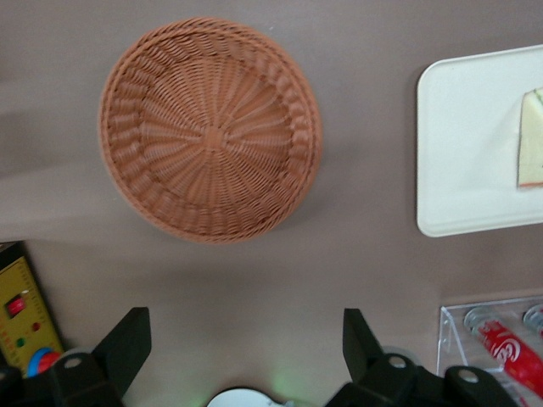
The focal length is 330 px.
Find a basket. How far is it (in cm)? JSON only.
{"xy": [212, 143], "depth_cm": 47.7}
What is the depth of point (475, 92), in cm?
46.3
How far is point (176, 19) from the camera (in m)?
0.430
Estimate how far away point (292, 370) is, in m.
0.639
